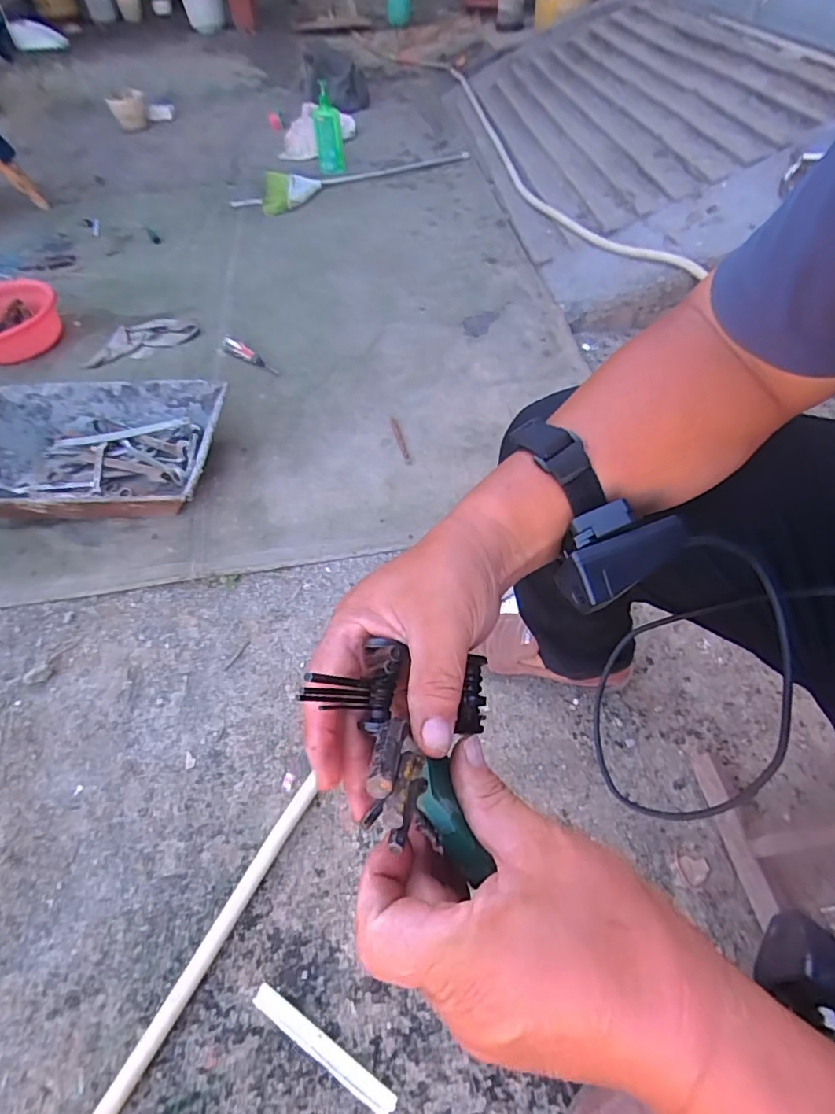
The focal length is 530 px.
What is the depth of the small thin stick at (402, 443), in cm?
104.3
